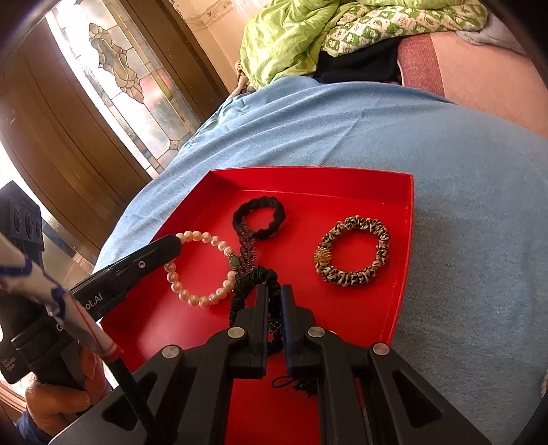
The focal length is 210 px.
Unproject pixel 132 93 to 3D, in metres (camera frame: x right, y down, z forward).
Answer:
(-0.591, -0.615, 0.597)

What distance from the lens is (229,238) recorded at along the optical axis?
8.33 inches

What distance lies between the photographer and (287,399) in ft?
0.34

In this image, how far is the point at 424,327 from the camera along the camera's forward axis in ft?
0.33

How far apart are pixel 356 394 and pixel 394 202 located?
161 mm

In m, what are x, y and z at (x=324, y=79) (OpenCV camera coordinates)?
(0.138, -0.402, 0.417)

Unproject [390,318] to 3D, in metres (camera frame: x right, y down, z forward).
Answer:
(0.069, 0.047, 0.099)

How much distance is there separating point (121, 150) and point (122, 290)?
0.86m

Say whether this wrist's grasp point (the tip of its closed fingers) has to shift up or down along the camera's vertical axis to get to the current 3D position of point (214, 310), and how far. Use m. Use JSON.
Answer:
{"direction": "down", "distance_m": 0.026}

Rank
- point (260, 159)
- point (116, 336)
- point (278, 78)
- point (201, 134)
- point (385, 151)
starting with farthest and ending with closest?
point (201, 134), point (278, 78), point (260, 159), point (385, 151), point (116, 336)

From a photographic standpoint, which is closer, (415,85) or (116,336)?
(116,336)

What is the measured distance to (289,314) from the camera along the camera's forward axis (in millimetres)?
93

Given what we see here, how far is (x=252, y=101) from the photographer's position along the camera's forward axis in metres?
0.50

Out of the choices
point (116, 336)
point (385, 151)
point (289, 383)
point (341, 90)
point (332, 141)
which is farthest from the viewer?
point (341, 90)

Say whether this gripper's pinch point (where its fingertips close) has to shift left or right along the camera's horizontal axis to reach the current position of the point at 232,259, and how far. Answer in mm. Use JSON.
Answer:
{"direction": "left", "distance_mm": 33}

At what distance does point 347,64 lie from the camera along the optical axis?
384 mm

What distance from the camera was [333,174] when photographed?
17.5cm

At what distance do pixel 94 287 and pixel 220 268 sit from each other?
12.2 cm

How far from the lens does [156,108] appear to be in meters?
0.71

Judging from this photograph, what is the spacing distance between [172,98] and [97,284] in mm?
1009

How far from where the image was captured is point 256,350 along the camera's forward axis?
7.3cm

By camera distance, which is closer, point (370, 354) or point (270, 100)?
point (370, 354)

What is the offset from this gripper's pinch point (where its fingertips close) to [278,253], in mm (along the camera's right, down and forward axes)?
(6, -22, 48)

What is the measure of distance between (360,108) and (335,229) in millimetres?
287

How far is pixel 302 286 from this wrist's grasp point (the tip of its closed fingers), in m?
0.03

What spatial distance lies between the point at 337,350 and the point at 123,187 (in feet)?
3.07

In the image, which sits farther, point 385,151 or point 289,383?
point 385,151
